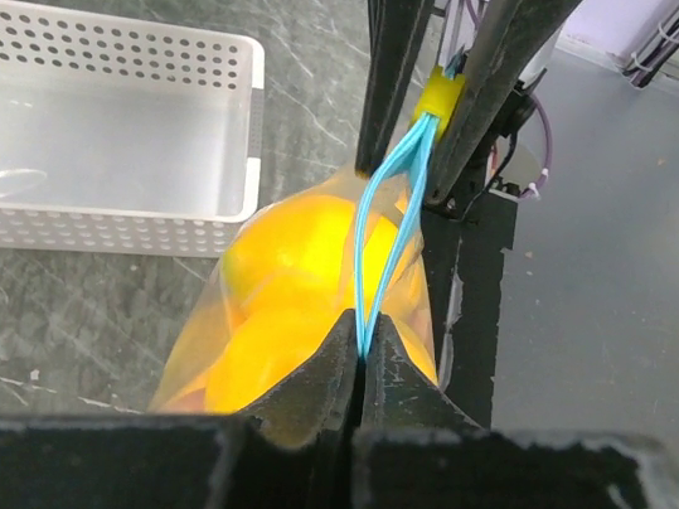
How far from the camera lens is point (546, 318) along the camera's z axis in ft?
1.791

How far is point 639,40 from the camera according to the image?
0.752 meters

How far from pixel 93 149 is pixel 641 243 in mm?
609

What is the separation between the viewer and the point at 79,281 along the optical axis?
480 millimetres

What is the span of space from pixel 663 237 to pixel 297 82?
18.90 inches

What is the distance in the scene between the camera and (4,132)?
53.2 centimetres

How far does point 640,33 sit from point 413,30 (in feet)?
2.663

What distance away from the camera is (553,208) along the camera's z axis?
61.8 centimetres

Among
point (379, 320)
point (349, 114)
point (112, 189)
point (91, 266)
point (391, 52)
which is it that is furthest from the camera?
point (349, 114)

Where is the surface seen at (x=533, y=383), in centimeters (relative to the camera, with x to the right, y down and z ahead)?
(18.8, 12.5, 50.8)

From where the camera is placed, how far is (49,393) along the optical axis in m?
0.436

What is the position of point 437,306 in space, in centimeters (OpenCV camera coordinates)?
(9.7, 5.1, 52.7)

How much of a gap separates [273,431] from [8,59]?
1.975 feet

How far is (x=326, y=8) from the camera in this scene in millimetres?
705

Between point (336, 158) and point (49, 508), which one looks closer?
point (49, 508)

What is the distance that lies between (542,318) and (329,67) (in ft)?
1.251

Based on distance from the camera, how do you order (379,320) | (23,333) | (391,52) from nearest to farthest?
(391,52) < (379,320) < (23,333)

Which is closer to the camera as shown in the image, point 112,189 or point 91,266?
point 91,266

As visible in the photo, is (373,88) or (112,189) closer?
(373,88)

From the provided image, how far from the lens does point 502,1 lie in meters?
0.105

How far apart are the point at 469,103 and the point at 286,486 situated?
93 millimetres

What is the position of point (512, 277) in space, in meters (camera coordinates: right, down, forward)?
(0.183, 0.025, 0.560)

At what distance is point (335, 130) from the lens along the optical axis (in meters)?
0.612
